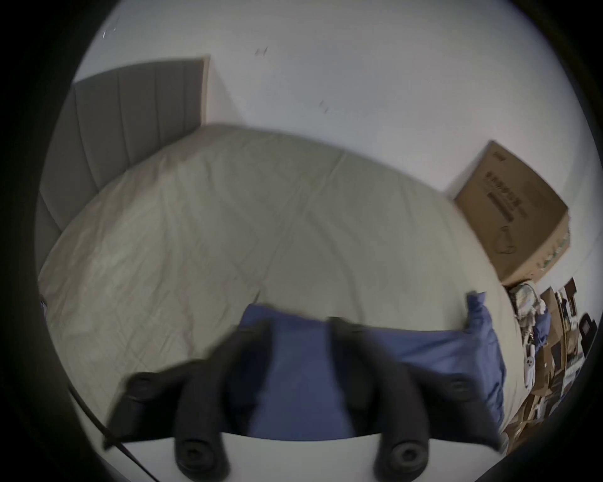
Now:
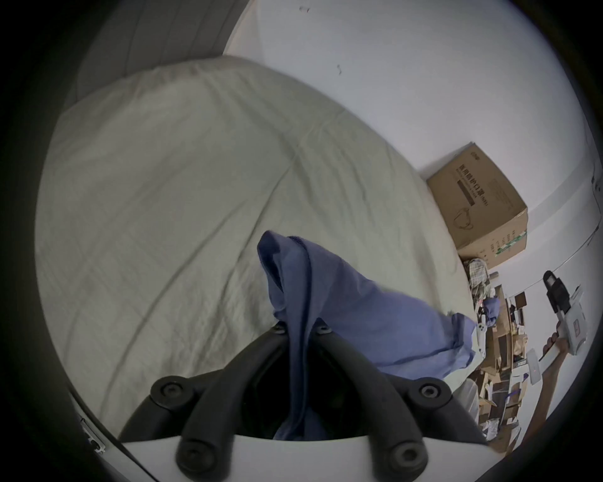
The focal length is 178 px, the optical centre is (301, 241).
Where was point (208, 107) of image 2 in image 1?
[145, 242]
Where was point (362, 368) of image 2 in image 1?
on the gripper
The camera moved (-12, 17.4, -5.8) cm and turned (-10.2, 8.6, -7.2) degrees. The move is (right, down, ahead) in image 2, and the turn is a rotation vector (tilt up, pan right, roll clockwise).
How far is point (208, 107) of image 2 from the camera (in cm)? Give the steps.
In image 1: (145, 242)
Lens distortion: too large to triangulate
Estimated depth ≈ 23.4 cm
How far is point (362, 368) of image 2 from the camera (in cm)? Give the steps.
In image 1: it moves with the camera, so can't triangulate
Estimated depth ≈ 5.6 cm
